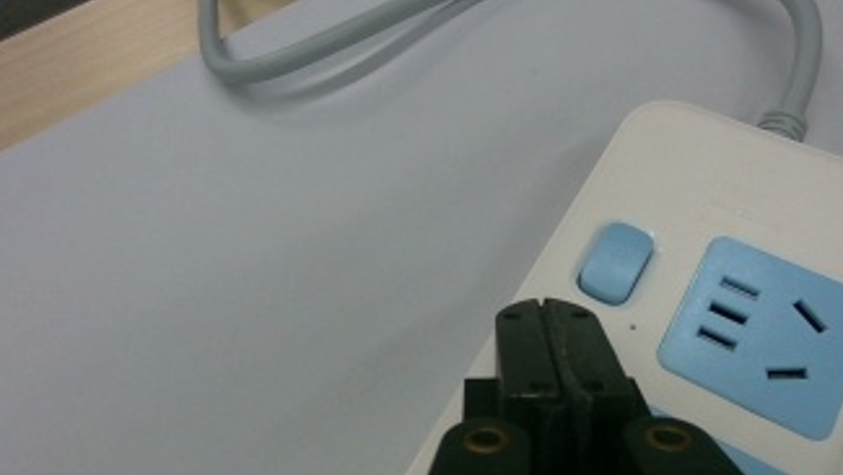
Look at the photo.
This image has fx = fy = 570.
1. From the middle of the image, which direction, left or right, should a sideways sweep go so that it reaches the border having never met the power strip?
left
2. Which side of centre would the power strip appear on in a copy of this photo wrongly mirrored left-to-right once, left or right?
left
